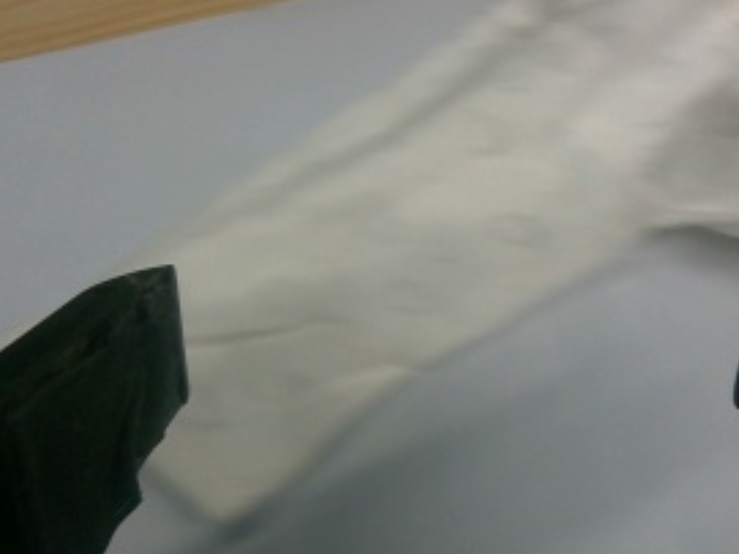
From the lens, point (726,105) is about 22.2 cm away.
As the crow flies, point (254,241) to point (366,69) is 8.7 cm.
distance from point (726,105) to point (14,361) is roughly 24.9 cm
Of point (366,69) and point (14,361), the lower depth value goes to point (14,361).
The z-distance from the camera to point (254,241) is 18.7 cm.
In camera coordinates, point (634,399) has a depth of 16.6 cm.
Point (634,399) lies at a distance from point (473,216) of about 7.5 cm.
